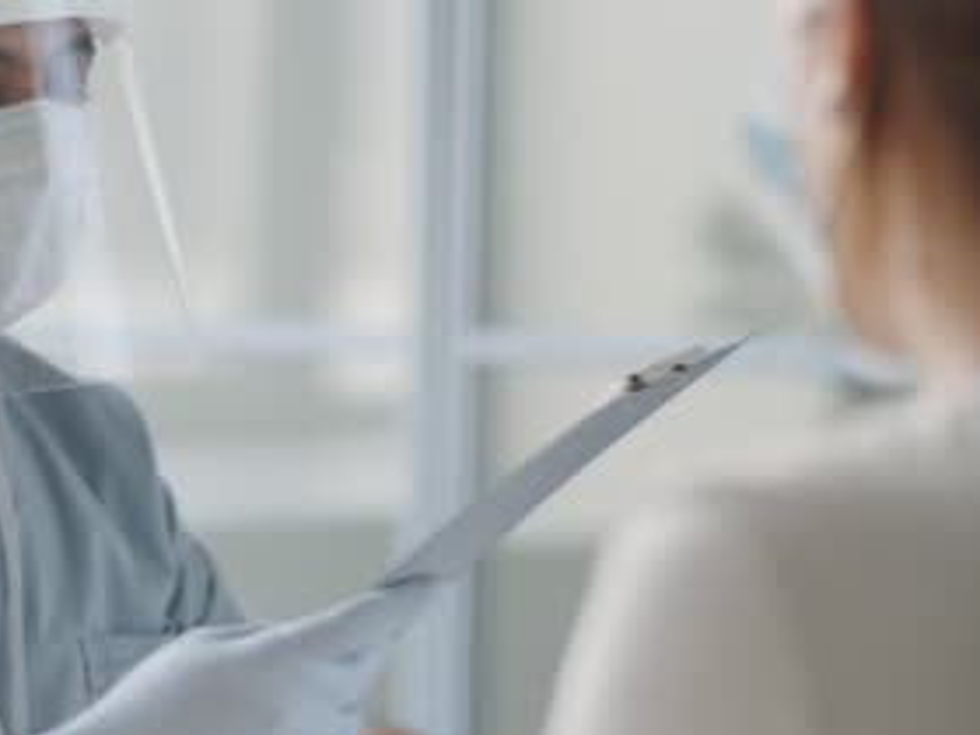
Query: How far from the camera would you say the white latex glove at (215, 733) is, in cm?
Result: approx. 184.4 cm
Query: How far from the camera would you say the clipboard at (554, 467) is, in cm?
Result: approx. 178.2 cm
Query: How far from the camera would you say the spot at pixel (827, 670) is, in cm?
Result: approx. 135.9 cm
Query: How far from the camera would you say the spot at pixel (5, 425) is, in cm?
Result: approx. 219.8 cm
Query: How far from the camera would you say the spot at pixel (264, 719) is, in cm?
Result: approx. 184.3 cm
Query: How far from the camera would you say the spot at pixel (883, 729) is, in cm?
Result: approx. 135.8 cm
